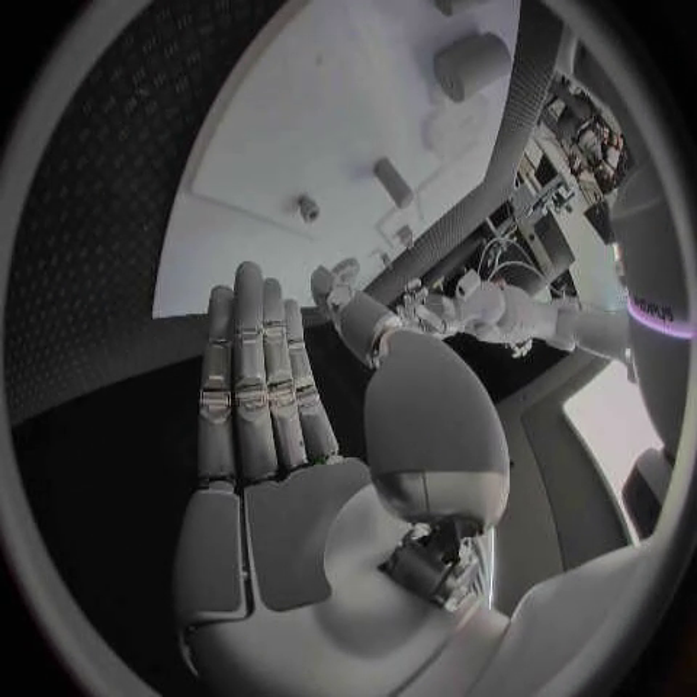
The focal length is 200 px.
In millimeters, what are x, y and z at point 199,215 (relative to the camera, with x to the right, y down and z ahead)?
(-88, -64, 90)

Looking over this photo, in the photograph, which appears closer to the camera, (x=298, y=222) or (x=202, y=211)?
(x=202, y=211)

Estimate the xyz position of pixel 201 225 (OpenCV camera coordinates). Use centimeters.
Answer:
(-9.1, -6.1, 9.6)

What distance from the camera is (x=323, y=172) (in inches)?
4.75

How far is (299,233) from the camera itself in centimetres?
16.3

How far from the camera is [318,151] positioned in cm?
10.4

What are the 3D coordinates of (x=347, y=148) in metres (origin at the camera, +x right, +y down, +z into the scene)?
(0.002, -0.113, 0.114)

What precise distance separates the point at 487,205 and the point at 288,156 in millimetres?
625

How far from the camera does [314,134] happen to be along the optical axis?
0.302 feet

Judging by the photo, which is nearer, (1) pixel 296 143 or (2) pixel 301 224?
(1) pixel 296 143

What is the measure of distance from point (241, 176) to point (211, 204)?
0.02 meters

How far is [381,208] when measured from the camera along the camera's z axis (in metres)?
0.20

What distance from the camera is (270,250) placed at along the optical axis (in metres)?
0.16

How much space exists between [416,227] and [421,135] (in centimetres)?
18.3

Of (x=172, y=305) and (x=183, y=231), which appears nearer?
(x=183, y=231)

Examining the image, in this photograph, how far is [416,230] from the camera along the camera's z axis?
315 millimetres

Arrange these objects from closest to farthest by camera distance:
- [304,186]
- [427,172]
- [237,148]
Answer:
[237,148] < [304,186] < [427,172]

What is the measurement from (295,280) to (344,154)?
0.450 feet

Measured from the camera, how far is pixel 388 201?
20.0 cm

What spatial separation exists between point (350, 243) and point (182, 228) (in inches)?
7.36

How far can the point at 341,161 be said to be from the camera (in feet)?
0.40

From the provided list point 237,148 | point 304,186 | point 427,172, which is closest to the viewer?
point 237,148

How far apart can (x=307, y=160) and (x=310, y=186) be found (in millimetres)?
20
